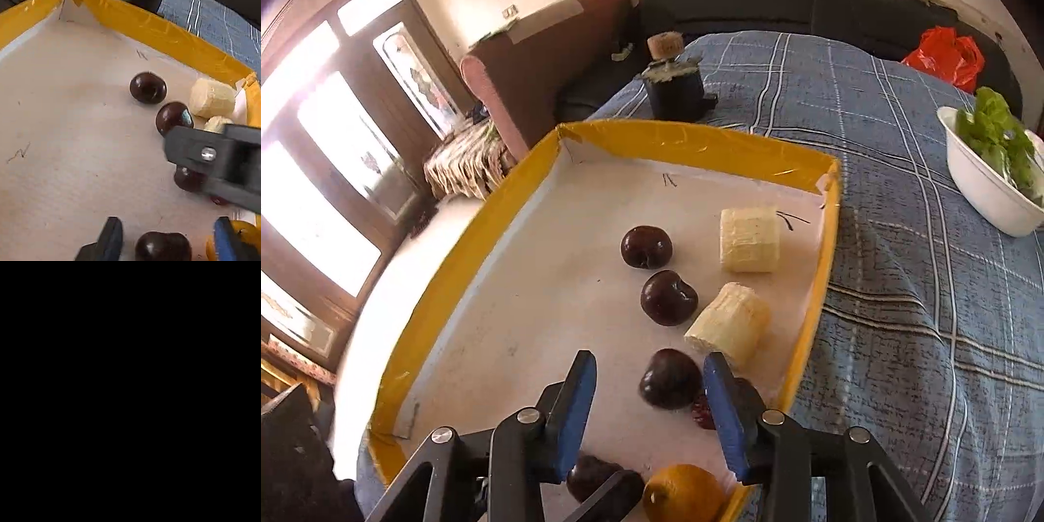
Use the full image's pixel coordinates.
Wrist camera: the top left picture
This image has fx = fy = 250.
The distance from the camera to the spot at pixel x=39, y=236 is 0.112 metres.
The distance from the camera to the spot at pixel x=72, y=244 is 0.115 metres.
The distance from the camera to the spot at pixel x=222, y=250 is 0.091 metres.
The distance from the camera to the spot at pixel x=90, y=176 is 0.144 metres.
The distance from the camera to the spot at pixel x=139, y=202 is 0.142 metres.
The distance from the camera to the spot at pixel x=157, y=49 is 0.259 metres.
